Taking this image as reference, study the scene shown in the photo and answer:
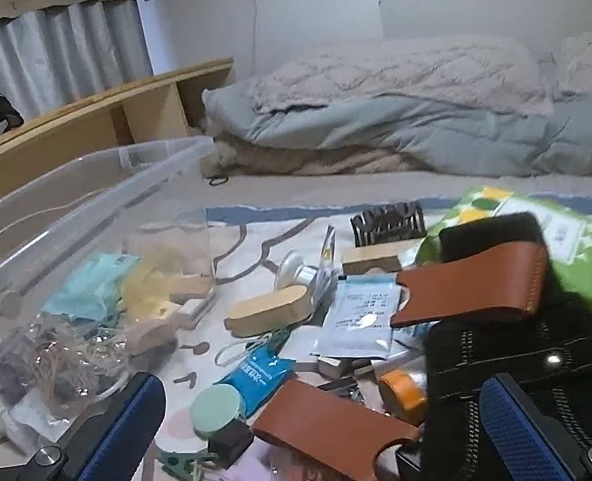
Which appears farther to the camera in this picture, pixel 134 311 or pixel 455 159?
pixel 455 159

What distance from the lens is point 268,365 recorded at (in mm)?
320

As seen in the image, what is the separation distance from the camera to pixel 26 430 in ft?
0.845

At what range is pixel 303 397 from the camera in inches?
9.04

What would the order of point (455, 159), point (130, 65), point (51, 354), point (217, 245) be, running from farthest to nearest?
1. point (130, 65)
2. point (455, 159)
3. point (217, 245)
4. point (51, 354)

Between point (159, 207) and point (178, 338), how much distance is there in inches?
6.29

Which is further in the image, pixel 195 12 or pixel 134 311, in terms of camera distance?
pixel 195 12

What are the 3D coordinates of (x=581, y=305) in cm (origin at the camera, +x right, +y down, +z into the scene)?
(16.3, 3.4, 16.8)

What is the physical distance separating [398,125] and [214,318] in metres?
0.521

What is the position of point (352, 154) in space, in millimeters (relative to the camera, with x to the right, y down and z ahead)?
(119, -186, 784)

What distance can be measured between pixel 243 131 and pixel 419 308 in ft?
2.306

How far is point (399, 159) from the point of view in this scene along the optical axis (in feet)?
2.414

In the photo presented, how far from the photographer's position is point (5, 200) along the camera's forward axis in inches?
14.74

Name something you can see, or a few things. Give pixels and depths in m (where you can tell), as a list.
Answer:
- black stitched glove (459, 447): 0.148 m
- clear plastic bin (36, 228)
- mint round disc (215, 408): 0.280 m
- wooden-backed brush (268, 313): 0.375 m
- flat tan leather sleeve (333, 429): 0.201 m

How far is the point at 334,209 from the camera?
61.3cm

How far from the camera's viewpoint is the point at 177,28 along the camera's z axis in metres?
1.254

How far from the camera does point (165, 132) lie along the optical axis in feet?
3.617

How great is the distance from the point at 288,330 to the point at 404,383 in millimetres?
169
